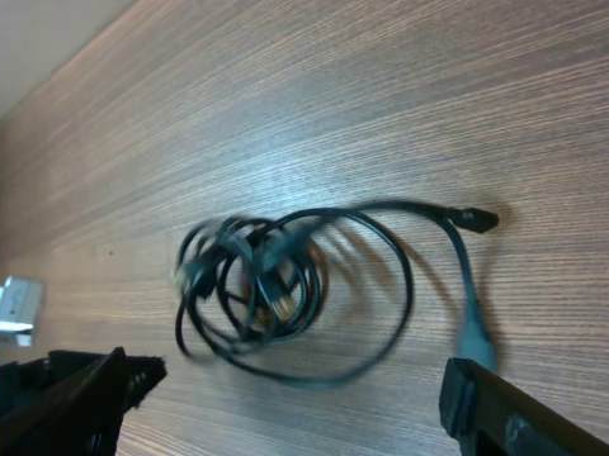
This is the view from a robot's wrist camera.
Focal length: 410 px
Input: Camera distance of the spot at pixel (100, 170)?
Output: Roughly 0.53 m.
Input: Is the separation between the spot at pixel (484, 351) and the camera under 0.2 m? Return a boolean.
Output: False
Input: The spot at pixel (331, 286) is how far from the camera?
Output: 0.31 m or so.
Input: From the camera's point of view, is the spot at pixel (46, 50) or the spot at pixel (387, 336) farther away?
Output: It would be the spot at pixel (46, 50).
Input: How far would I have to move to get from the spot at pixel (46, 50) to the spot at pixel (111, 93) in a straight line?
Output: Around 0.15 m, point to point.
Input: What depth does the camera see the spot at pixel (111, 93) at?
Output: The depth is 0.52 m.
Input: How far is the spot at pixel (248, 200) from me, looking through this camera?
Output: I'd estimate 0.37 m.
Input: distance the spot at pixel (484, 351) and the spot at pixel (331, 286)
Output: Best guess: 0.11 m.
